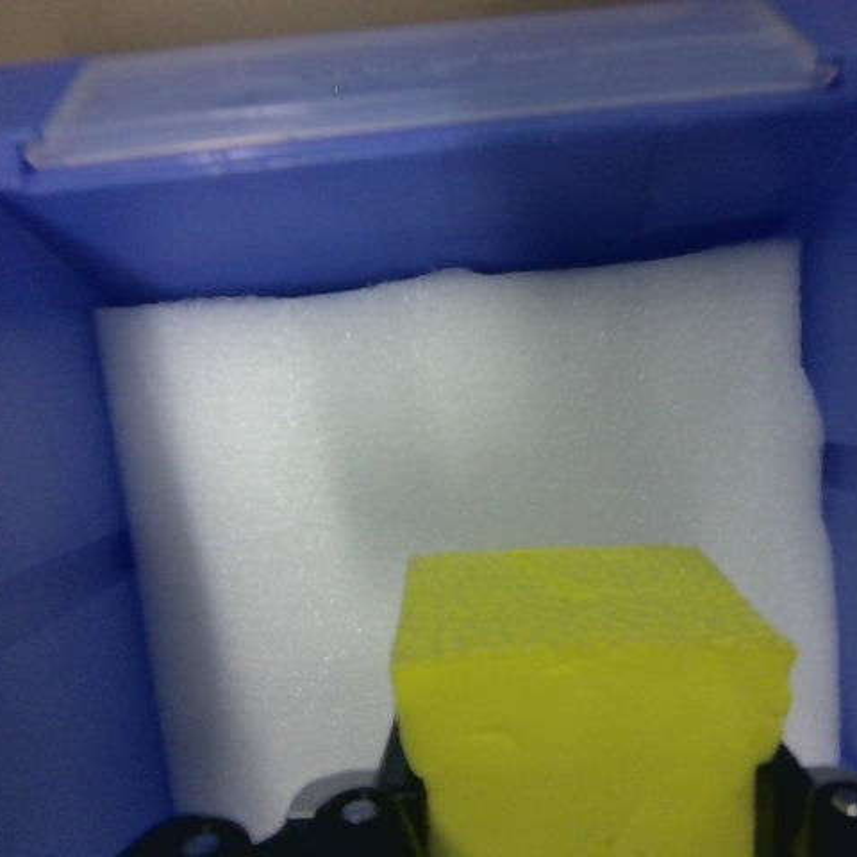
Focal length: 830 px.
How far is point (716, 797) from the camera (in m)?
0.128
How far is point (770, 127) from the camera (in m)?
0.171
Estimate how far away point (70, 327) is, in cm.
18.4
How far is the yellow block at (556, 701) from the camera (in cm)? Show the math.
True size: about 6.2 cm
Opposite edges: (393, 701), (793, 701)
Apparent size = 793 - 393 = 400 px
Depth = focal length * true size / apparent size = 830 * 6.2 / 400 = 12.9 cm
